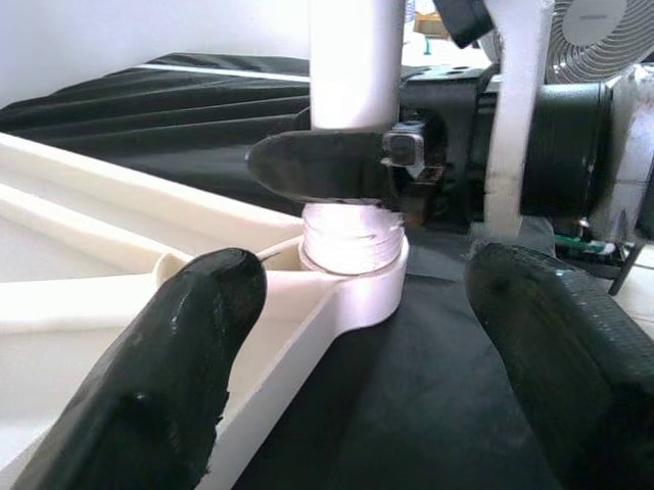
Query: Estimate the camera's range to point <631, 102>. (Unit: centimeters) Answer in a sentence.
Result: Along the camera's viewing axis, point <631, 102> is 11.2 cm out.
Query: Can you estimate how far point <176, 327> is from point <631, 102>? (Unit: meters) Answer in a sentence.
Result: Point <176, 327> lies at a distance from point <631, 102> of about 0.126 m.
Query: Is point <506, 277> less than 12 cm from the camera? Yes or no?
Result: yes
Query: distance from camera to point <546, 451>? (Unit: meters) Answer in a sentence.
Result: From the viewpoint of this photo, point <546, 451> is 0.067 m away.
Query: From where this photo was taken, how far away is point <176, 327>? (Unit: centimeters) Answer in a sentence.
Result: The z-distance from the camera to point <176, 327> is 6.6 cm.
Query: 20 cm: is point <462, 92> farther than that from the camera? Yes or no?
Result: no
